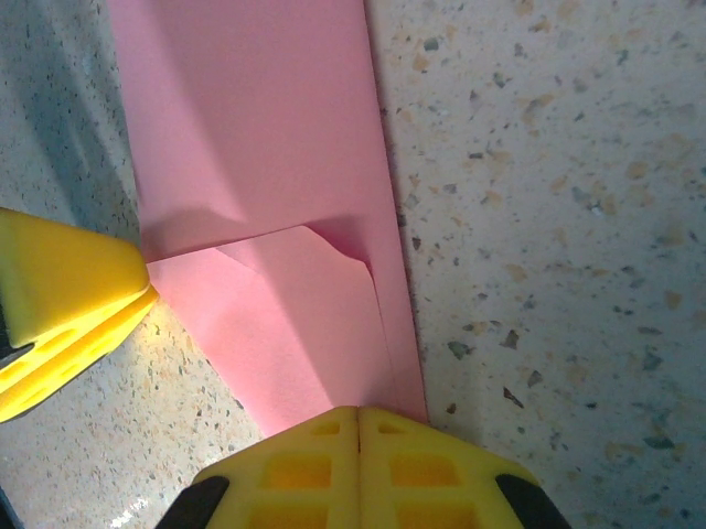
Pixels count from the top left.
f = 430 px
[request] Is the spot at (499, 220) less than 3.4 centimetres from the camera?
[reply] No.
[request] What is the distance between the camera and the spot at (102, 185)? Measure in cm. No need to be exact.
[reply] 16
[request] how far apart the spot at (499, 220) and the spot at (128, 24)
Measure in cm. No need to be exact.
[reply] 13
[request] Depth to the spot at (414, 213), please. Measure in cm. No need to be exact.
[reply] 8
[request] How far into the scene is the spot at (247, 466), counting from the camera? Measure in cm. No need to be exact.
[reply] 7
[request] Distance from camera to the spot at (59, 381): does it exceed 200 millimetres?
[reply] No.
